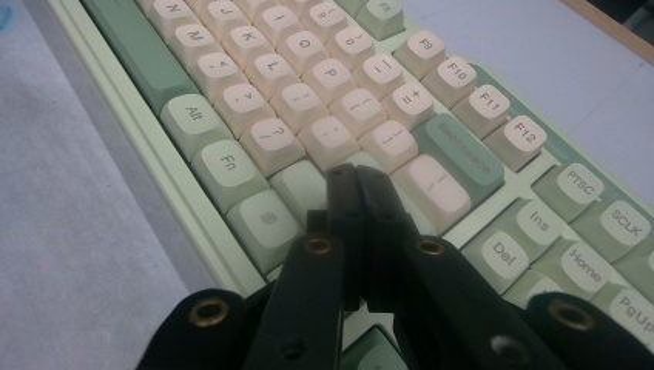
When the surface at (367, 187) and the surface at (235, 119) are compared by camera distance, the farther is the surface at (235, 119).
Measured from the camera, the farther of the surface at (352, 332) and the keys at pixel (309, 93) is the keys at pixel (309, 93).
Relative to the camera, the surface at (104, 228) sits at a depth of 118 mm.
